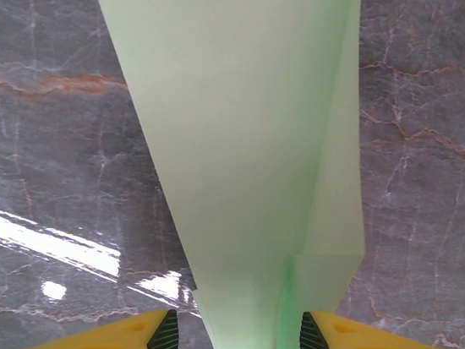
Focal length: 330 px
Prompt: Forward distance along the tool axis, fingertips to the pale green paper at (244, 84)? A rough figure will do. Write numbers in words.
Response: five centimetres

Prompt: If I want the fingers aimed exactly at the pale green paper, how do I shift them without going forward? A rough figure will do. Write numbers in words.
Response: zero centimetres right, six centimetres up

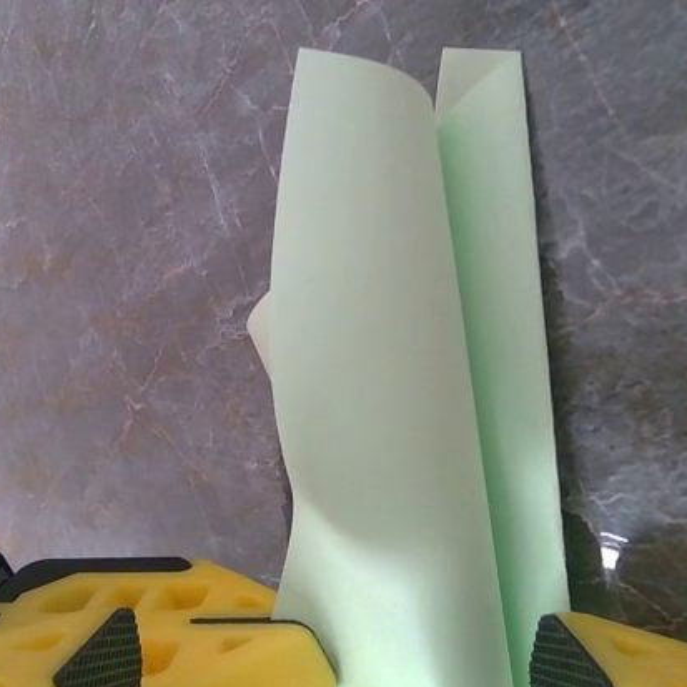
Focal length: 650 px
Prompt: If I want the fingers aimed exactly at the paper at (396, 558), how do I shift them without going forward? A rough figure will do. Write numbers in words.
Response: one centimetre right, one centimetre up

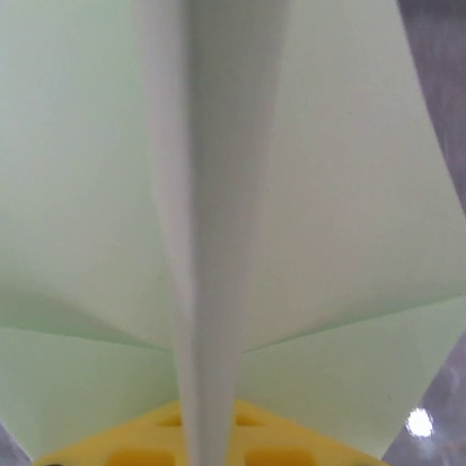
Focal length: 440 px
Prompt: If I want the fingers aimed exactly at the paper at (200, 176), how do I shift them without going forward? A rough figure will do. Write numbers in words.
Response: zero centimetres left, five centimetres up

